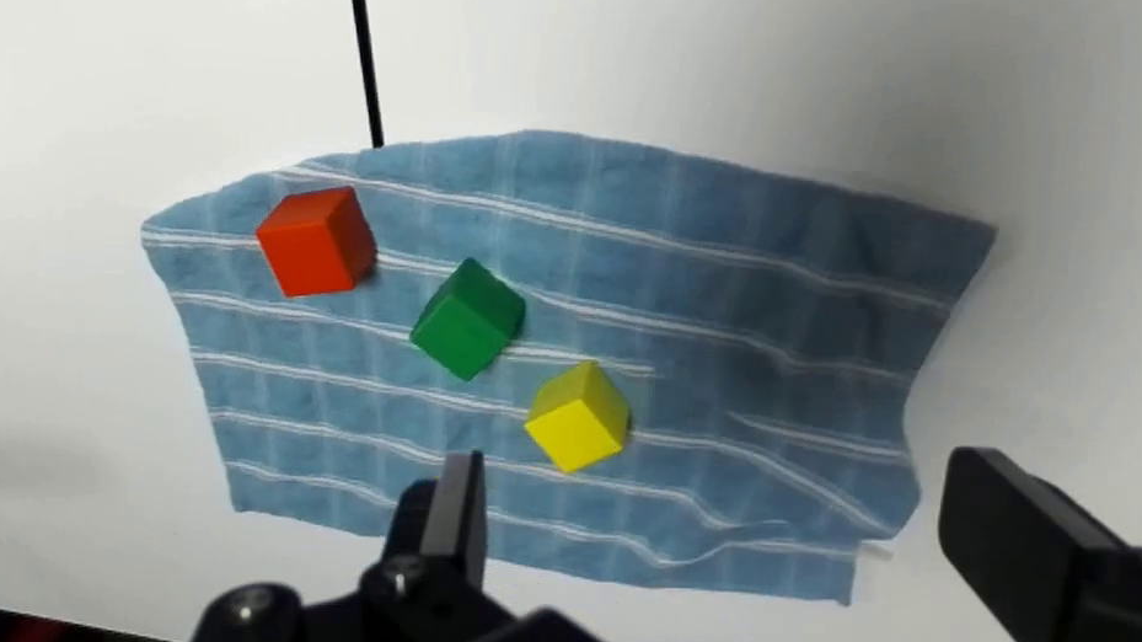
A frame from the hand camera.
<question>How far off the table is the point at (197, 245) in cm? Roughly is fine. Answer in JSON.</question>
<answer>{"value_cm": 2}</answer>
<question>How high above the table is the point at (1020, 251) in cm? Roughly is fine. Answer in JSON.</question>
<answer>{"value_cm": 0}</answer>
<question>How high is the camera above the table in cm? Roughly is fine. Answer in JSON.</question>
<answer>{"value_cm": 48}</answer>
